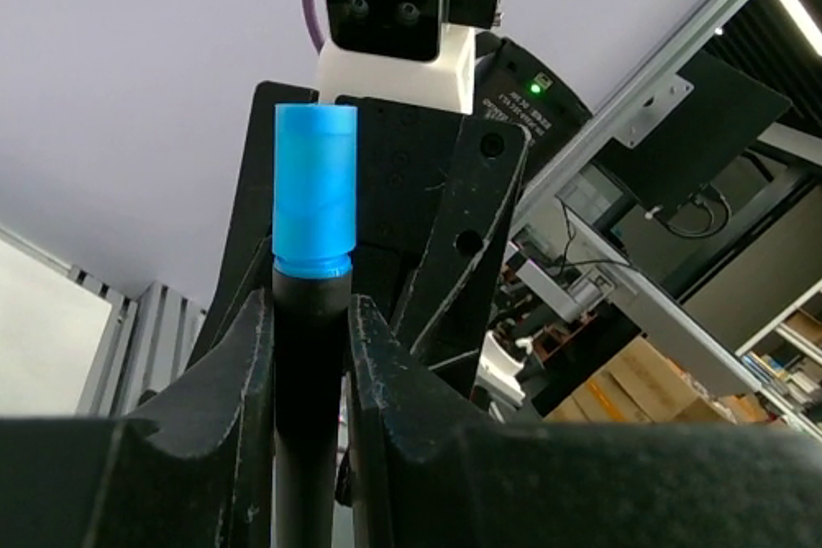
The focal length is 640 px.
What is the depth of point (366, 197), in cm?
22.5
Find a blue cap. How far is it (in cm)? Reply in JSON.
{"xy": [315, 135], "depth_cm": 12.6}
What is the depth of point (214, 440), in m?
0.069
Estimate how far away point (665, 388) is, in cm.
330.7
